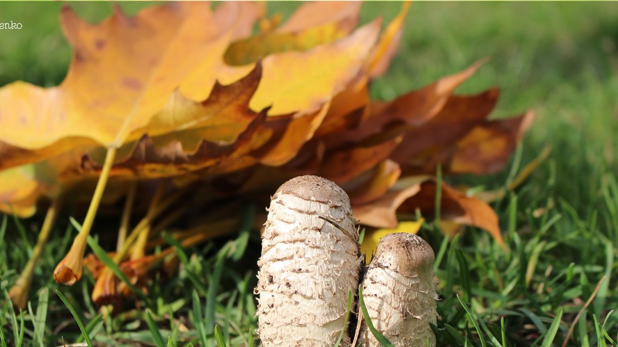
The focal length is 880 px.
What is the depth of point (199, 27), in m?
0.493
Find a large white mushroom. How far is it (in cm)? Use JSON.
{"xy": [306, 281], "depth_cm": 35.1}
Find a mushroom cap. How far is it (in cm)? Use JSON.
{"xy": [315, 190], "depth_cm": 35.3}
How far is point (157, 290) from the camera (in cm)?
46.5
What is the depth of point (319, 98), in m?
0.450
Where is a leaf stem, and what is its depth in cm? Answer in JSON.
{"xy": [79, 243], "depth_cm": 40.1}
